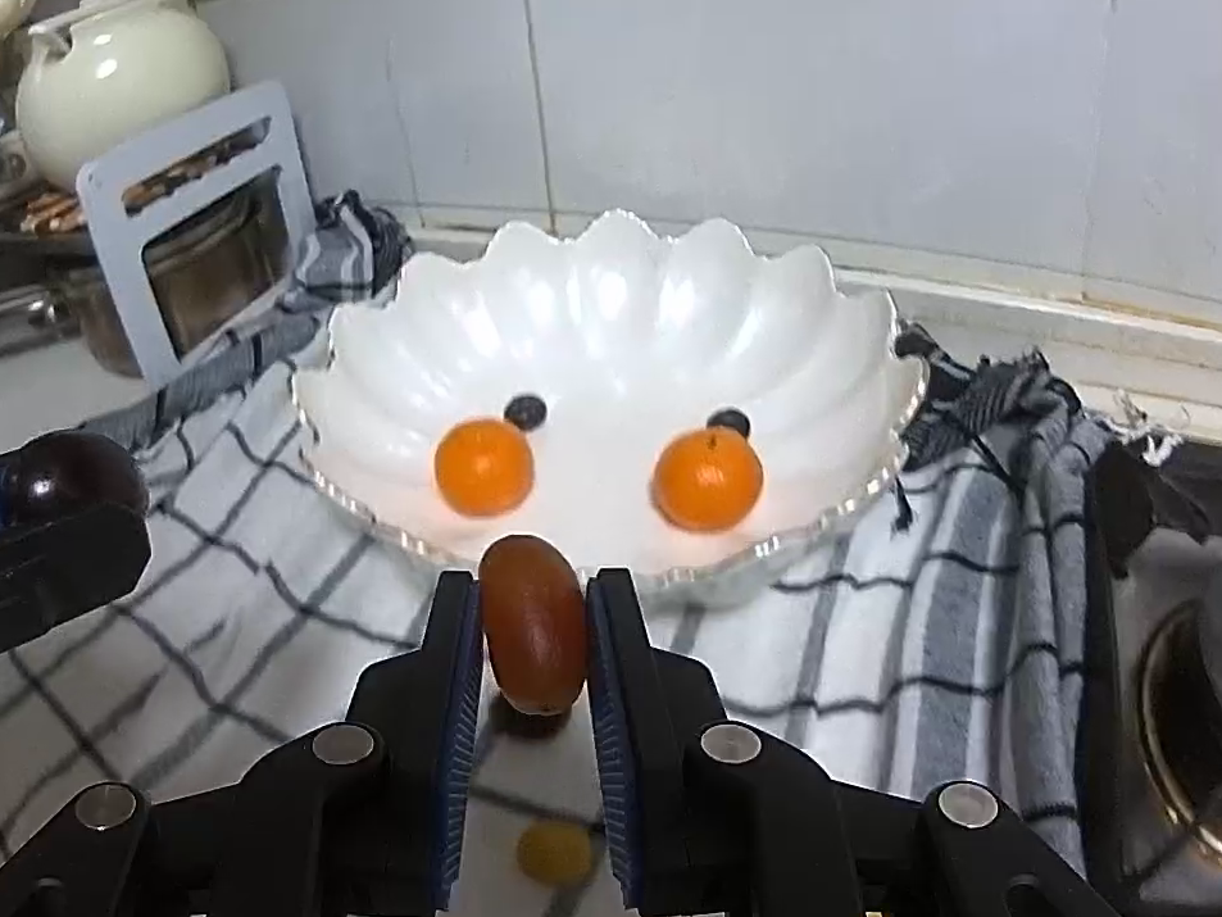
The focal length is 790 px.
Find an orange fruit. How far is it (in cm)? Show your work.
Position in the image: (709, 472)
Edge pixels: (652, 479), (763, 479)
Apparent size = 763 - 652 = 111 px
Physical size: about 4.7 cm
Distance = focal length * physical size / apparent size = 790 * 4.7 / 111 = 33.5 cm
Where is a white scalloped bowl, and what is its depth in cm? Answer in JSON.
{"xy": [637, 334], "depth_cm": 45.0}
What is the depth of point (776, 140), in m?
0.422
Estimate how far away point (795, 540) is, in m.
0.238
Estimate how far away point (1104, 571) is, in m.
0.222
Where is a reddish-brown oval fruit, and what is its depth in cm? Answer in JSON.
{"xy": [531, 599], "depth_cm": 11.8}
